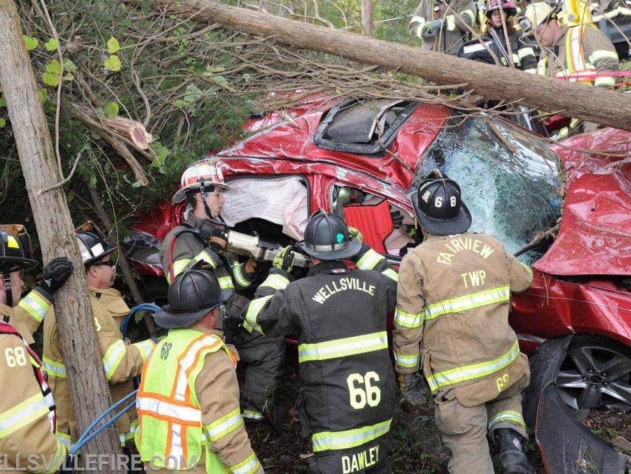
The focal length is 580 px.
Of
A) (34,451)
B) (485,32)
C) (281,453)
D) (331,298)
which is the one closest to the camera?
(34,451)

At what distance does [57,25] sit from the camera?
4.83 meters

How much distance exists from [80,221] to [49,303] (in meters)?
1.96

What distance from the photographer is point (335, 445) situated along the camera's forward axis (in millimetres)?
3069

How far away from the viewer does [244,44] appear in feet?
19.3

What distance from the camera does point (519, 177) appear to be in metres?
4.39

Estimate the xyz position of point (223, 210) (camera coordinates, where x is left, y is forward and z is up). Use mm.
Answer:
(768, 4850, 220)

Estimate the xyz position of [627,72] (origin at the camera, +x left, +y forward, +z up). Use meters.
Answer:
(-2.55, 4.71, 1.34)

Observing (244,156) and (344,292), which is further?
(244,156)

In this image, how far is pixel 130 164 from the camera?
14.7 feet

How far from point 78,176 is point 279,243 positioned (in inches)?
68.2

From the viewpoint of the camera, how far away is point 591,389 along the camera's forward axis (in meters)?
3.94

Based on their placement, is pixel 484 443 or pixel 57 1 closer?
pixel 484 443

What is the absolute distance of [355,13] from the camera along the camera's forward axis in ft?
27.3

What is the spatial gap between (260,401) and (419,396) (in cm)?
122

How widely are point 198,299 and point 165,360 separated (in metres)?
0.32

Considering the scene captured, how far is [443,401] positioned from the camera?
3.38m

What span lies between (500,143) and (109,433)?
3514 mm

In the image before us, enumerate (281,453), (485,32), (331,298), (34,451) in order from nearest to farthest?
(34,451), (331,298), (281,453), (485,32)

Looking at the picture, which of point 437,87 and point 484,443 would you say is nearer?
point 484,443

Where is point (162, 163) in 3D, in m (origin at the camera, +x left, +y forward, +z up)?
(1.22, 4.66, 0.58)

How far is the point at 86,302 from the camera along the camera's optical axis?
10.8 feet

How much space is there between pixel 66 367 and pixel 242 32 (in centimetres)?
400
